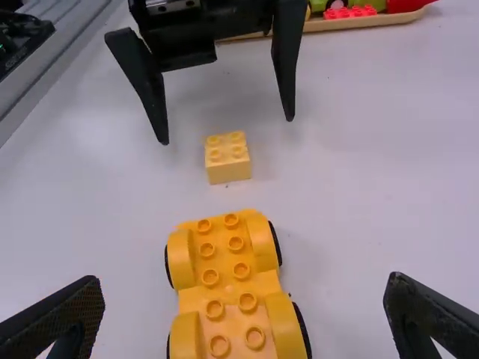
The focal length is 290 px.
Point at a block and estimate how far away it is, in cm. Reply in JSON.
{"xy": [227, 155], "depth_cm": 21.1}
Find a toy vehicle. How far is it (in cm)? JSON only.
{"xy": [236, 314], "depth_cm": 13.6}
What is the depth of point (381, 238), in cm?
17.6
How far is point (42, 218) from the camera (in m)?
0.217
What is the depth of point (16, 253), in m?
0.198
